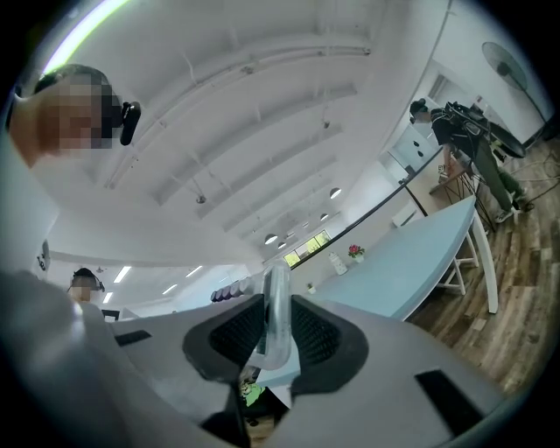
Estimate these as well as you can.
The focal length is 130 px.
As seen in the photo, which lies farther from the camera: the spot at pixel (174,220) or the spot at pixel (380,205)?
The spot at pixel (174,220).
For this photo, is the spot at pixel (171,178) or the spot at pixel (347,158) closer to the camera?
The spot at pixel (171,178).
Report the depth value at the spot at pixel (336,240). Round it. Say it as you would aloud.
One hundred eight centimetres.
